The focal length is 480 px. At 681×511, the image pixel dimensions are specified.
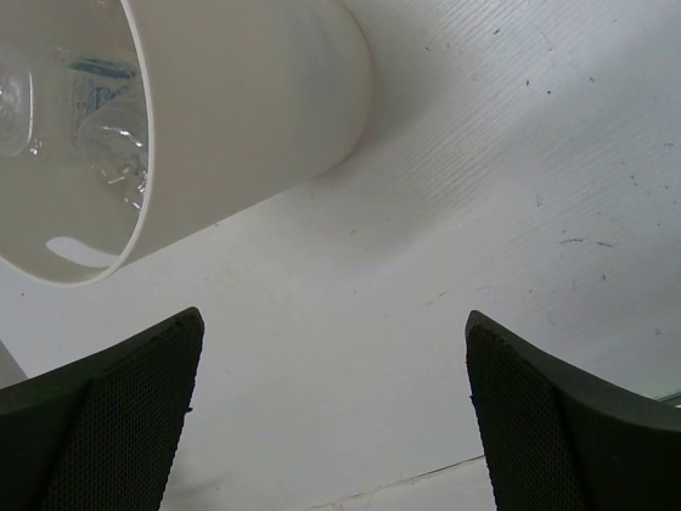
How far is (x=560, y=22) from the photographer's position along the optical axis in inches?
12.55

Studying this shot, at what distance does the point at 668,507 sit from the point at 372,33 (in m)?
0.384

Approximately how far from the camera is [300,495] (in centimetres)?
59.4

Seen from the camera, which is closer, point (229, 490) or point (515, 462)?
point (515, 462)

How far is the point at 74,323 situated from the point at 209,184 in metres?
0.602

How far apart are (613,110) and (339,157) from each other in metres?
0.203

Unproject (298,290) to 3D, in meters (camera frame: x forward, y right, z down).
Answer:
(0.494, -0.043, 0.036)

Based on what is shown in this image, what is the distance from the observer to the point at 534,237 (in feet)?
1.206

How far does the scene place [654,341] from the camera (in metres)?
0.348

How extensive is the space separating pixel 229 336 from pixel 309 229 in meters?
0.187

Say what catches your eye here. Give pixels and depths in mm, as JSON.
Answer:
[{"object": "bin", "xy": [249, 84], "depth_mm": 233}]

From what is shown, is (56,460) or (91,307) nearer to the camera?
(56,460)

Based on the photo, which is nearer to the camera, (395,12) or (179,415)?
(179,415)

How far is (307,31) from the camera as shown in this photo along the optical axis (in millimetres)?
291

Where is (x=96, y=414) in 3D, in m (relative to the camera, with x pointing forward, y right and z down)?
(0.090, -0.046, 0.030)

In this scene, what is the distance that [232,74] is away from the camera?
0.221 m

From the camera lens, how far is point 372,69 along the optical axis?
388 mm

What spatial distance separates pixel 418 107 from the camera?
0.380m
